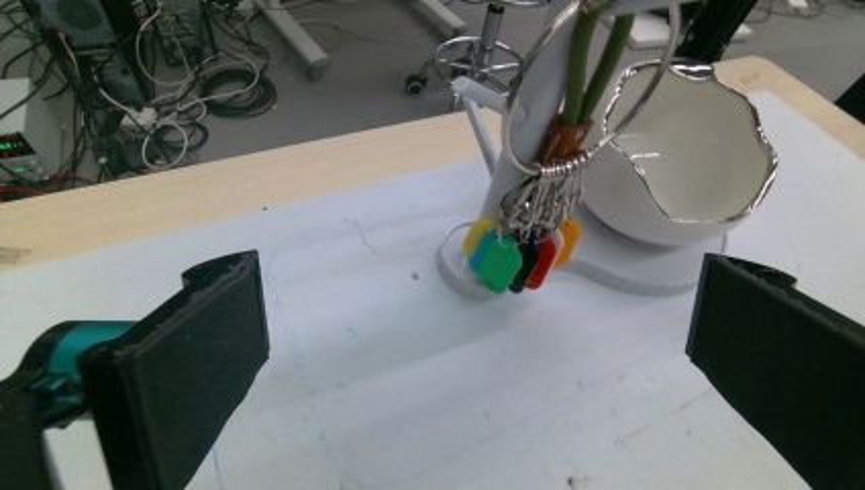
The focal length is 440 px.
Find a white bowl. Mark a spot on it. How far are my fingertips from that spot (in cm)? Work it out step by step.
Where the fingertips would meet: pixel (470, 274), depth: about 11.4 cm
White bowl: pixel (680, 178), depth: about 35.3 cm
Ahead = object depth - fingertip depth = 35.3 - 11.4 = 23.9 cm
Right of the fingertips: about 18.8 cm
Down from the fingertips: about -6.1 cm
Distance = sqrt(ahead^2 + right^2 + down^2) = sqrt(23.9^2 + 18.8^2 + (-6.1)^2) = 31.0 cm
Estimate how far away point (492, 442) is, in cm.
25.2
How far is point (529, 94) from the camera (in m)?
0.20
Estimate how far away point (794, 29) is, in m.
2.18
